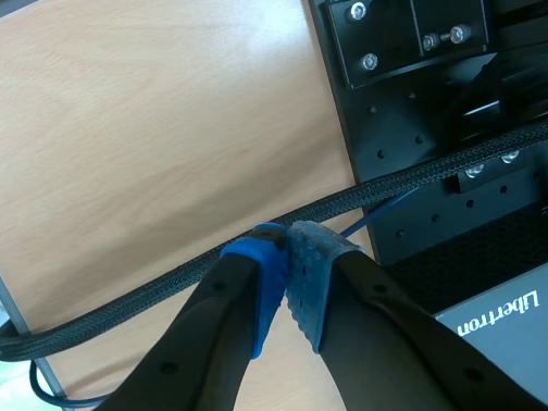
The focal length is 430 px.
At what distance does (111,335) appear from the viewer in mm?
272

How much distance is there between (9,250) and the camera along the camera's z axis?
24.5 centimetres

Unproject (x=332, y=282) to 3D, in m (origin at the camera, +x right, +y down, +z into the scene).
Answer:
(0.014, 0.019, 0.105)

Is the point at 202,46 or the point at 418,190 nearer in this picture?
the point at 202,46

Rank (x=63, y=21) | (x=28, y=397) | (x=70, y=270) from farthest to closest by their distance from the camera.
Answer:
(x=28, y=397)
(x=70, y=270)
(x=63, y=21)

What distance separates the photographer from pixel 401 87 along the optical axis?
0.954ft

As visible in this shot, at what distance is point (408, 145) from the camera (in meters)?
0.301

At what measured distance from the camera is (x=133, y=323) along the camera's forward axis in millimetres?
275

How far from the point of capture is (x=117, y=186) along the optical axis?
256 millimetres

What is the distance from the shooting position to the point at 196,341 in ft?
0.244

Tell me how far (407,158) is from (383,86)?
2.05 inches

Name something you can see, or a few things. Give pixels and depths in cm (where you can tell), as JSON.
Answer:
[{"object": "braided black cable", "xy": [169, 284]}, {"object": "wooden board", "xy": [137, 141], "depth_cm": 25.5}]

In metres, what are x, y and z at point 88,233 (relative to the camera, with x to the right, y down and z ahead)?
(-0.114, 0.017, 0.256)

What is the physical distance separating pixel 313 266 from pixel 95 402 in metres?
0.236

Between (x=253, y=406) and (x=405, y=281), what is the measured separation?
0.147 m

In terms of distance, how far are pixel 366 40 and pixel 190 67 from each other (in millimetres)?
108

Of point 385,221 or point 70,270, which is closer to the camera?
point 70,270

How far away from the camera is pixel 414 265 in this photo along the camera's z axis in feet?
1.001
